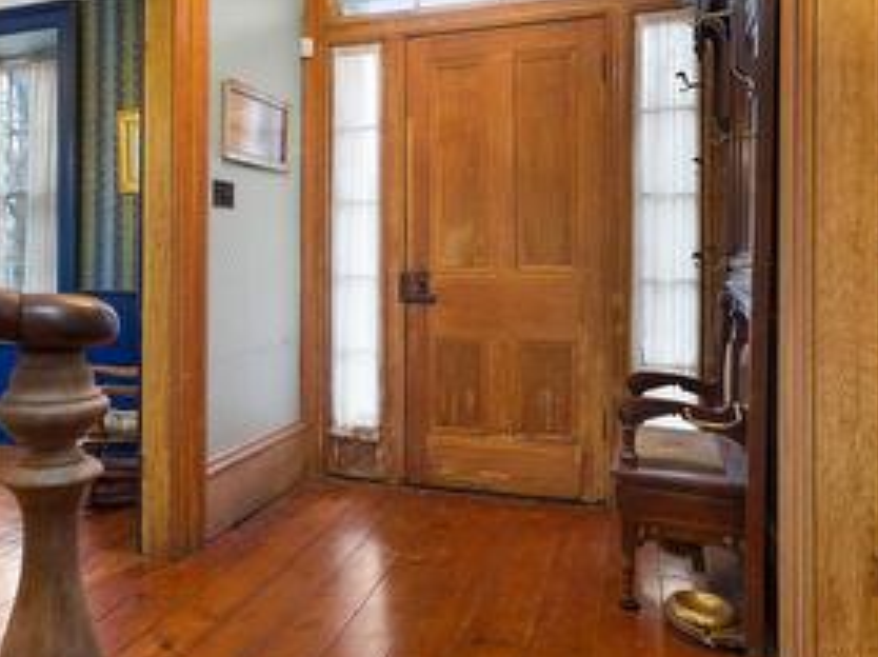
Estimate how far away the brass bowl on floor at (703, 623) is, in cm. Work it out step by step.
Edge pixels: (663, 607), (743, 633)
Actual span ~ 24.2 cm
Span in pixels = sqrt((743 - 663)**2 + (633 - 607)**2) = 84 px
Focal length ~ 760 px
Distance = focal length * actual span / span in pixels = 760 * 24.2 / 84 = 219.0 cm
